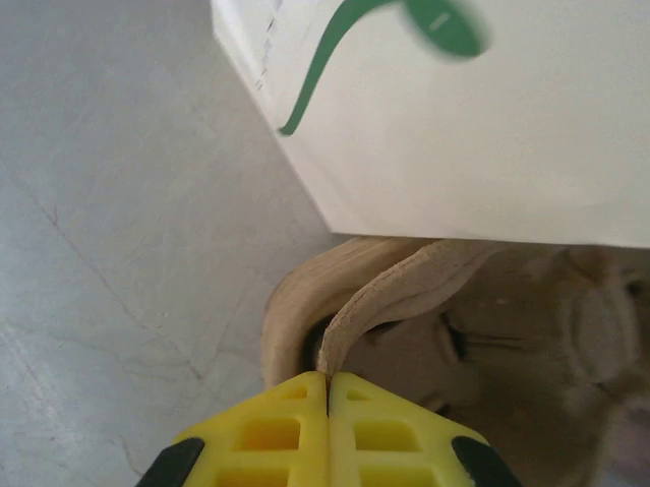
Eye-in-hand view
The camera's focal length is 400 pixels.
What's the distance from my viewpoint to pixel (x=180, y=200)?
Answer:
Estimated at 18.7 cm.
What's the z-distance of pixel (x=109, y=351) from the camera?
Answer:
Depth: 18.3 cm.
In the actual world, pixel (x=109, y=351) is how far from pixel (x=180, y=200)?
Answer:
Approximately 7.8 cm.
